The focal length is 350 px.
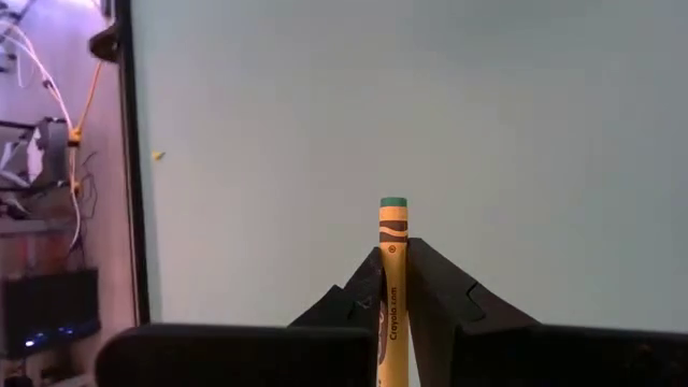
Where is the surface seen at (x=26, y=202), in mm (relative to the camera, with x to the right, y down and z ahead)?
(-2832, 49, 3040)

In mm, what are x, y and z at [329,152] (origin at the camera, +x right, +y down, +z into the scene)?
(-16, -42, 325)

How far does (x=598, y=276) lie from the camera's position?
0.711 ft

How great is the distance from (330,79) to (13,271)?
11.601 feet

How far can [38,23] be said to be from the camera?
2884mm

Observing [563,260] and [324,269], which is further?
[324,269]

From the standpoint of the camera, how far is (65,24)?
8.622ft

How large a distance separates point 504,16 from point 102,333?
119.45 inches

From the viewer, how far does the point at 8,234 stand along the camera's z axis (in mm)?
2702

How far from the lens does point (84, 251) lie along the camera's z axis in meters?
2.539

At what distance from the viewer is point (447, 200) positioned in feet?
0.876

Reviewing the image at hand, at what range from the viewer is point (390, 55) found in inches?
11.43

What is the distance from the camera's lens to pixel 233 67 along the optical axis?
39.1 centimetres

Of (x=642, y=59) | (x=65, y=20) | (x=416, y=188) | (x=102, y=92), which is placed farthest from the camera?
(x=65, y=20)

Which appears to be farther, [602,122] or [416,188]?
[416,188]

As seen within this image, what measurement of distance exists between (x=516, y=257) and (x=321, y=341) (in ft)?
0.793

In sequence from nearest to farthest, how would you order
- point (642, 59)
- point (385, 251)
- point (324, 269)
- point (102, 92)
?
point (385, 251), point (642, 59), point (324, 269), point (102, 92)

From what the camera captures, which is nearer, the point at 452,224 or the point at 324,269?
the point at 452,224

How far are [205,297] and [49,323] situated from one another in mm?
2799

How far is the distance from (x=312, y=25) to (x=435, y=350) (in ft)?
1.097

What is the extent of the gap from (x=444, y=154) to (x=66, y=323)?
309.8 cm

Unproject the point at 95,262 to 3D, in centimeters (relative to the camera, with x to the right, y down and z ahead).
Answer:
(-178.8, 46.7, 244.4)

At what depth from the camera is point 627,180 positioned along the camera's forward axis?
0.686 feet
